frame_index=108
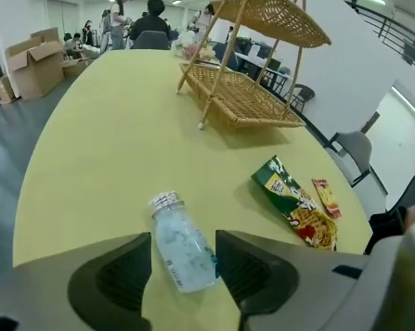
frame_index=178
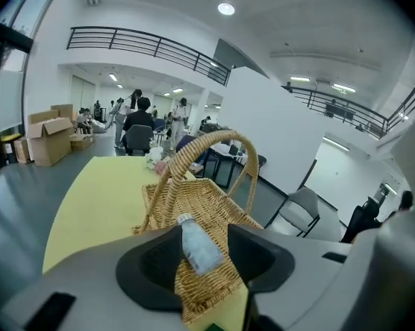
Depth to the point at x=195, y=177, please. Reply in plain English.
The point at x=195, y=177 sits about 55.6 inches away.
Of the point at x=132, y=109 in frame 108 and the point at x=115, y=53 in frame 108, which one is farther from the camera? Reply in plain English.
The point at x=115, y=53 in frame 108 is further away.
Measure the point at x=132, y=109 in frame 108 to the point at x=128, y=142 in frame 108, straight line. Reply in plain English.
Somewhere around 3.8 inches.
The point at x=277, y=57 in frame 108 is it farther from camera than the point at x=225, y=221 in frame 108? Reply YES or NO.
YES
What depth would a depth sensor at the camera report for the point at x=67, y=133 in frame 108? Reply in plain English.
6.0 inches.
